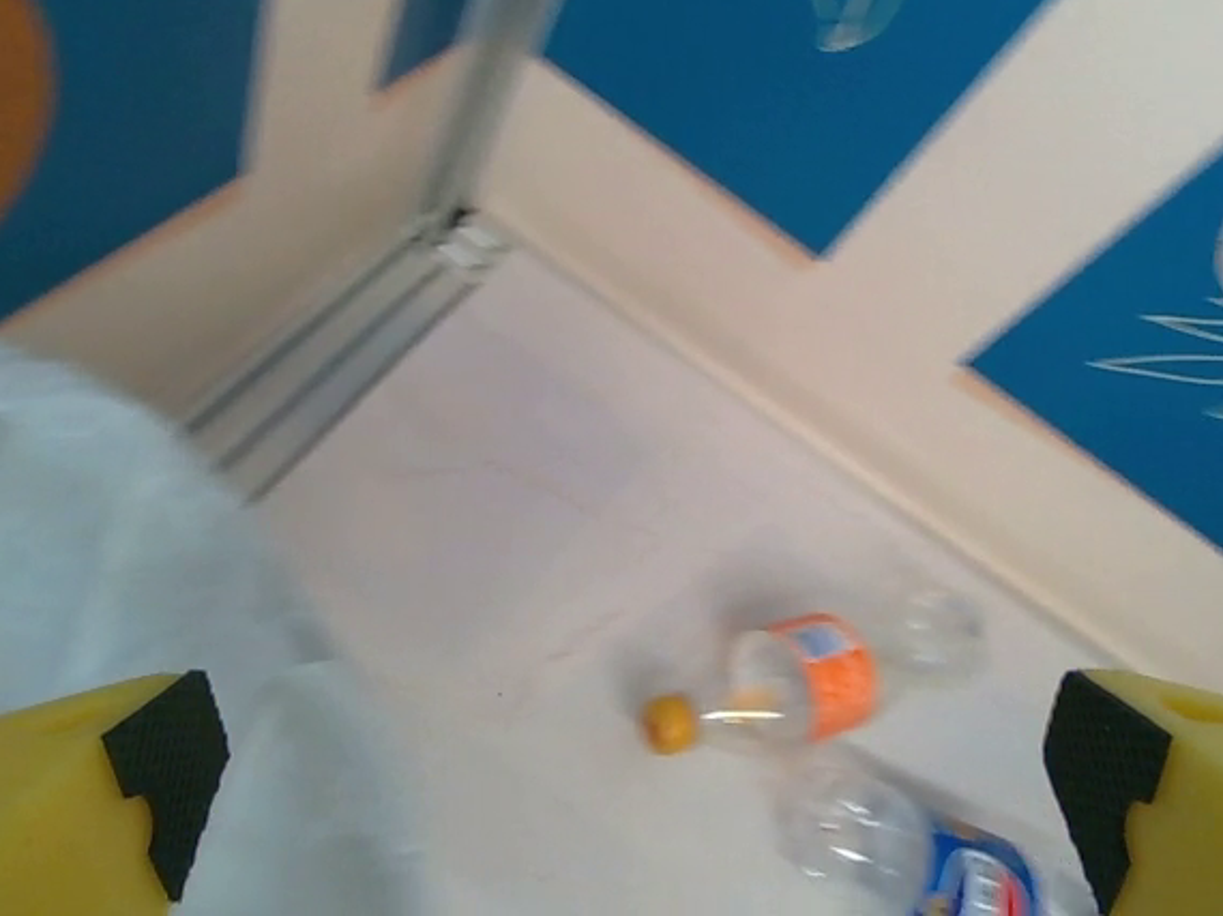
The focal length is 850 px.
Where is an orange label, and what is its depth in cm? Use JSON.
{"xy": [835, 657], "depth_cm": 47.8}
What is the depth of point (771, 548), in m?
0.600
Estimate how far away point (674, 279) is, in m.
0.658
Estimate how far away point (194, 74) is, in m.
0.333
